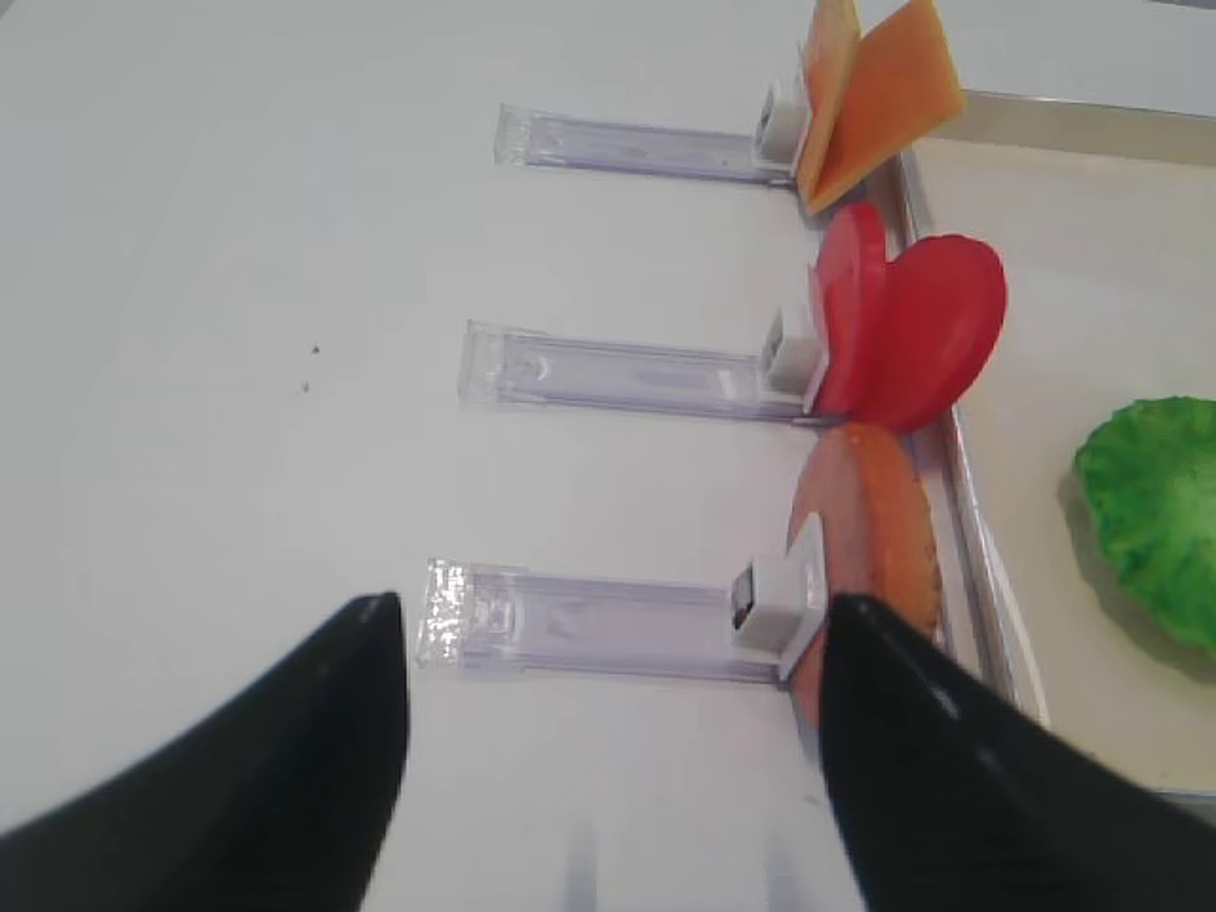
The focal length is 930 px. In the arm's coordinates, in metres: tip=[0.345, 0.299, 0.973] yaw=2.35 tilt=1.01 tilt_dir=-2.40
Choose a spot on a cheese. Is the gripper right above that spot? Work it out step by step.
Cheese: at (871, 86)
Where the gripper would land: (577, 899)
Error right in the image ~ 0.137 m
Error up in the image ~ 0.340 m
Image right, in the arm's axes = (cos(yaw), sin(yaw)) = (cos(2.35), sin(2.35)) = (-0.703, 0.711)
Image up, in the arm's axes = (-sin(yaw), cos(yaw)) = (-0.711, -0.703)
Move = error right * image right + error up * image up = 0.137 * (-0.703, 0.711) + 0.340 * (-0.711, -0.703) = (-0.338, -0.142) m
Target = tip + move = (0.345, 0.299) + (-0.338, -0.142) = (0.007, 0.157) m
Distance to move = sqrt((-0.338)**2 + (-0.142)**2) = 0.367 m
Lined up (within 0.02 m)? 0.367 >= 0.02, so no
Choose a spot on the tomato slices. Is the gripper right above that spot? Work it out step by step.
Tomato slices: at (911, 333)
Where the gripper would land: (577, 899)
Error right in the image ~ 0.123 m
Error up in the image ~ 0.181 m
Image right, in the arm's axes = (cos(yaw), sin(yaw)) = (cos(2.35), sin(2.35)) = (-0.703, 0.711)
Image up, in the arm's axes = (-sin(yaw), cos(yaw)) = (-0.711, -0.703)
Move = error right * image right + error up * image up = 0.123 * (-0.703, 0.711) + 0.181 * (-0.711, -0.703) = (-0.215, -0.040) m
Target = tip + move = (0.345, 0.299) + (-0.215, -0.040) = (0.130, 0.259) m
Distance to move = sqrt((-0.215)**2 + (-0.040)**2) = 0.219 m
Lined up (within 0.02 m)? 0.219 >= 0.02, so no
